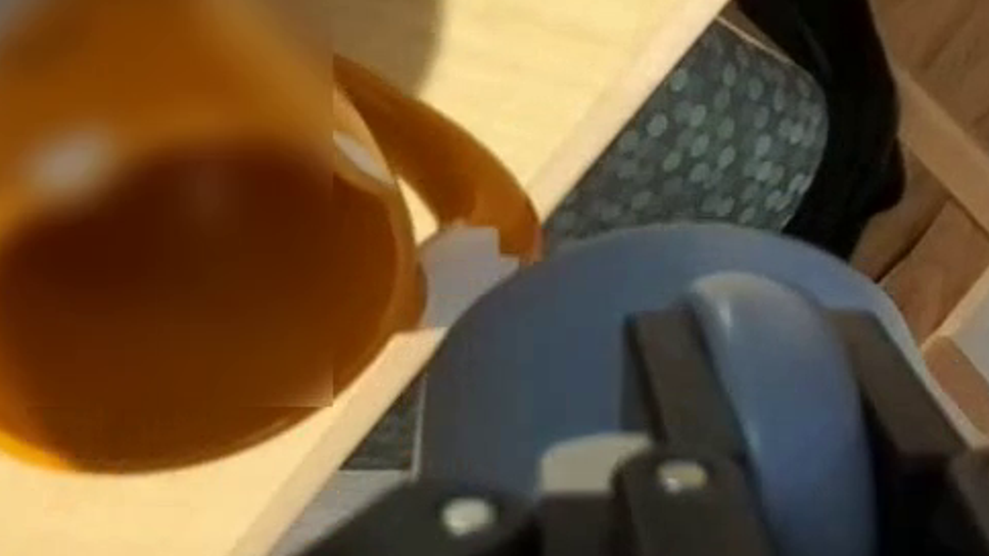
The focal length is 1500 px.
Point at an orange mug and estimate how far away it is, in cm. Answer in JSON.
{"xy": [164, 221], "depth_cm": 31.5}
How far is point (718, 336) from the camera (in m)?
0.156
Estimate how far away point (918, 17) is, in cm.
183.3
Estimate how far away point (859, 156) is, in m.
1.054
